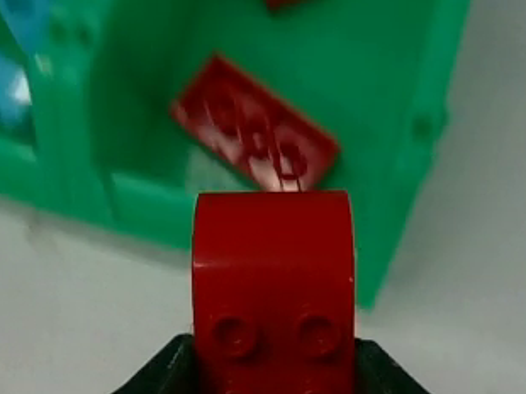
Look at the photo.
the longer flat plate longest visible dimension: 2.6 in
dist the red brick at [272, 279] to the tray at [450, 58]: 4.5 in
the longer flat plate width (real): 1.2 in
the red brick z-depth: 5.0 in
the longer flat plate vs the tray farther: the longer flat plate
